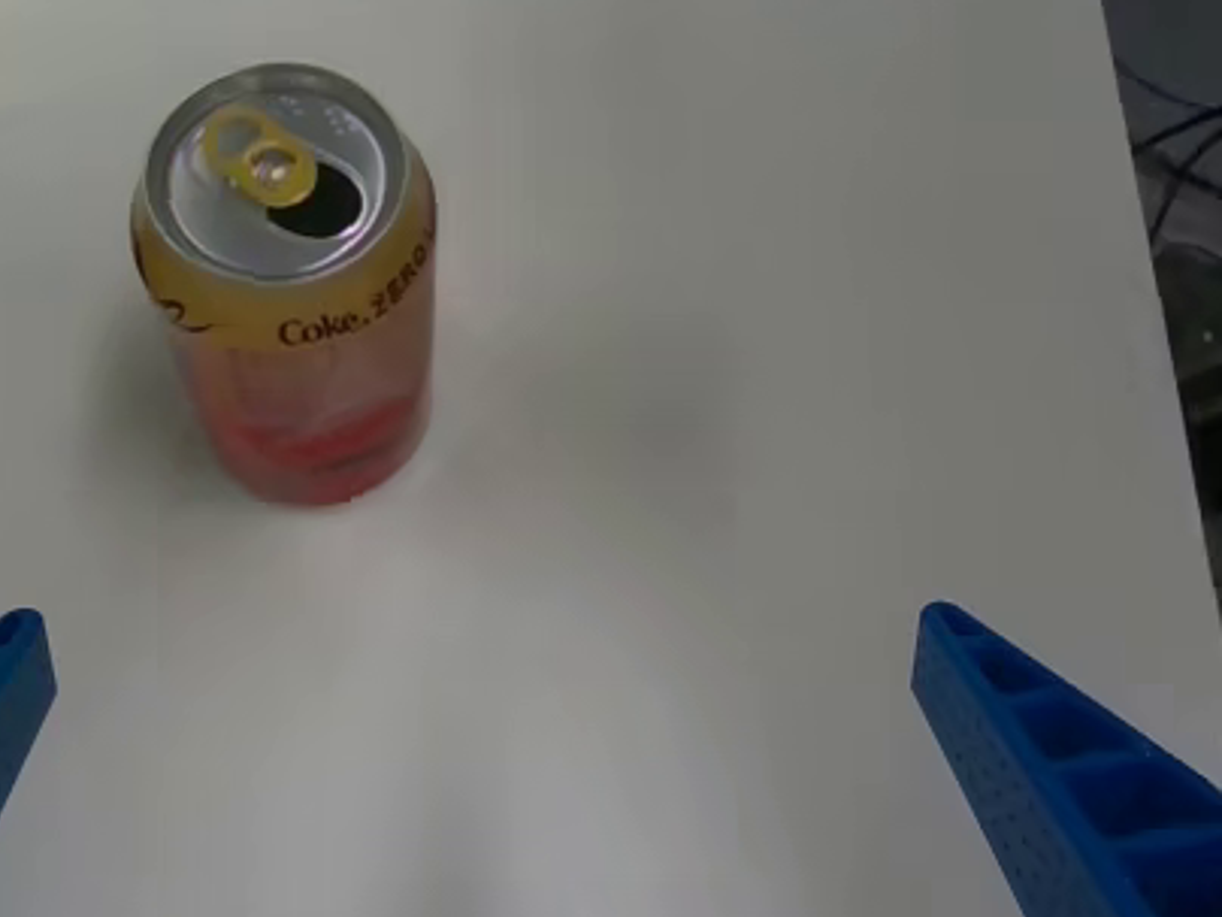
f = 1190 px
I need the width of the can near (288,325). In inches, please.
2.5

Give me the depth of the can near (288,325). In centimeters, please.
24.1

